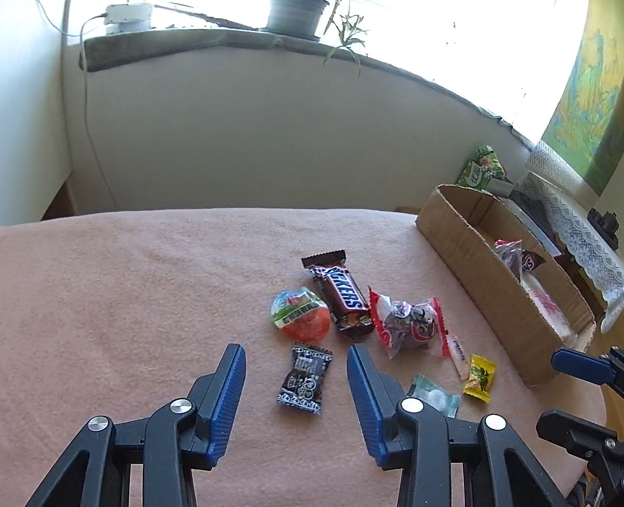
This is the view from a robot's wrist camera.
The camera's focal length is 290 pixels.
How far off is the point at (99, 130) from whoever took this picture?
46.6 cm
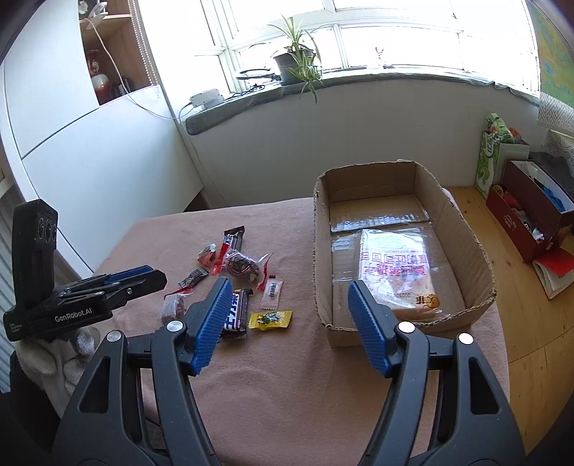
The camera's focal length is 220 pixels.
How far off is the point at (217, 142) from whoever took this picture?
78.3 cm
